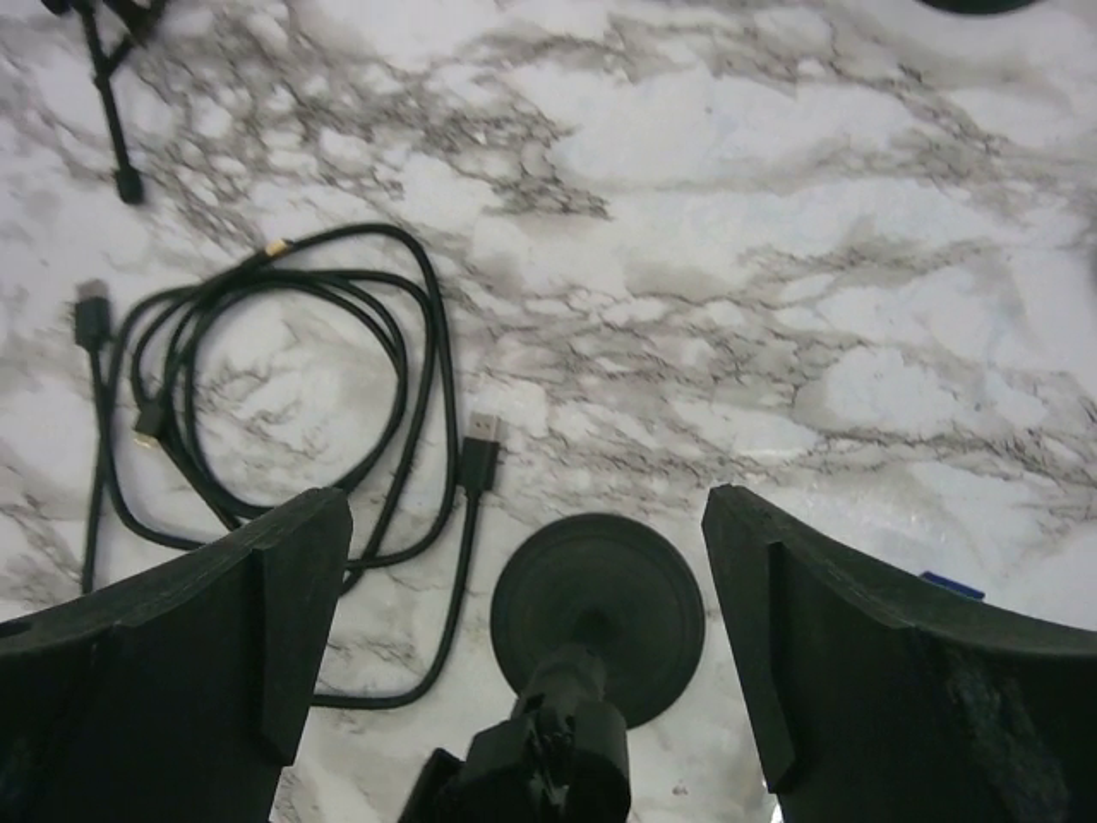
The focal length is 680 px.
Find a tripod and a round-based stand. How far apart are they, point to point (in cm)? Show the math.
Tripod: pixel (127, 175), depth: about 40.3 cm
Round-based stand: pixel (600, 582), depth: about 33.7 cm
Offset in the image plane: about 36.2 cm
Depth offset = 40.3 - 33.7 = 6.6 cm
Straight-line distance = sqrt(offset in the image plane^2 + depth offset^2) = sqrt(36.2^2 + 6.6^2) = 36.8 cm
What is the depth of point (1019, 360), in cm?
33.6
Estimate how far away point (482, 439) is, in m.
0.356
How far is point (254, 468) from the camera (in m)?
0.385
